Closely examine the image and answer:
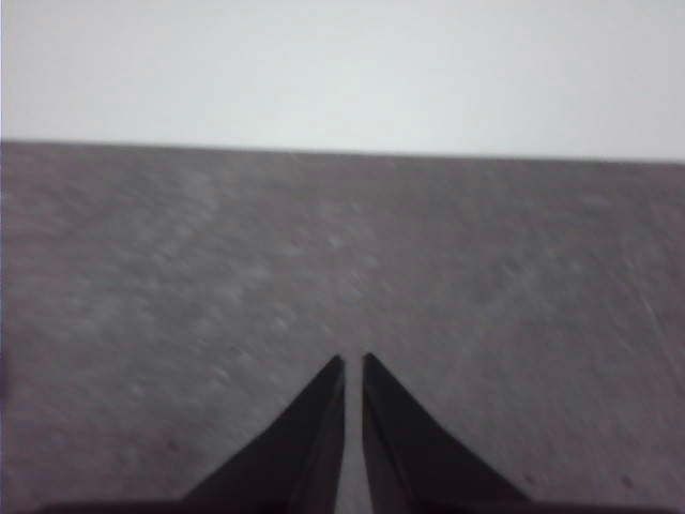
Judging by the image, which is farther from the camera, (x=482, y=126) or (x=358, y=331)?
(x=482, y=126)

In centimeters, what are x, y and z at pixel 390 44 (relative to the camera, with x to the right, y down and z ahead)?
(5.1, -27.7, 63.4)

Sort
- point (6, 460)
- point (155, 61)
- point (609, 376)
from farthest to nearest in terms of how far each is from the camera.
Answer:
point (155, 61) → point (609, 376) → point (6, 460)

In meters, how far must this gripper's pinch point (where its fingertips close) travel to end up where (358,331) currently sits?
0.243

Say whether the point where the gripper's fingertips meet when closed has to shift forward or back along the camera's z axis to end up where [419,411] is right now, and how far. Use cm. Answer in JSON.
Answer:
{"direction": "back", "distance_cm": 3.1}

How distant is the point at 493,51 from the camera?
2.074 ft

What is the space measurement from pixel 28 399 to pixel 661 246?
55.7cm

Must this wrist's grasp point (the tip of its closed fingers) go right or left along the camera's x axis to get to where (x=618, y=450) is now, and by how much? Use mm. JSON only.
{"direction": "right", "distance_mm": 153}

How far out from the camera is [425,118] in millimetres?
683

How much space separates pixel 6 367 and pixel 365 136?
0.518 m

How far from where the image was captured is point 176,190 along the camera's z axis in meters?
0.582

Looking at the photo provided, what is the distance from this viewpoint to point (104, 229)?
491 mm

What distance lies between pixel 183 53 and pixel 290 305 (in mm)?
446

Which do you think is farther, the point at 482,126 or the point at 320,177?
the point at 482,126

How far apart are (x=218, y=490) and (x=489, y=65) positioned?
0.671m

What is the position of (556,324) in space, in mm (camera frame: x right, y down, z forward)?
(159, 54, 376)

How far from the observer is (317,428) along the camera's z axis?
0.085 m

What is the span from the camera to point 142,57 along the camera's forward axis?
65.8 centimetres

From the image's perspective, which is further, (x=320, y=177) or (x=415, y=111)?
(x=415, y=111)

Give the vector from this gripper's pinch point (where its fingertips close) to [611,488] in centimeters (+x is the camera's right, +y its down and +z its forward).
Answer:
(13.8, 9.5, 13.4)

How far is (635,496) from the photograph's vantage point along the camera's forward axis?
253 mm

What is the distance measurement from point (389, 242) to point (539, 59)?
1.162 feet

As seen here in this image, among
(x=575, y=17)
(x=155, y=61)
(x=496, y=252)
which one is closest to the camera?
(x=496, y=252)

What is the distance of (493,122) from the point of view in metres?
0.681

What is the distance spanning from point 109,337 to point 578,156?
0.647m

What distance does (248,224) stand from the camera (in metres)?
0.511

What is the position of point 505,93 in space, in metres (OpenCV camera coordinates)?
(0.210, -0.220, 0.659)
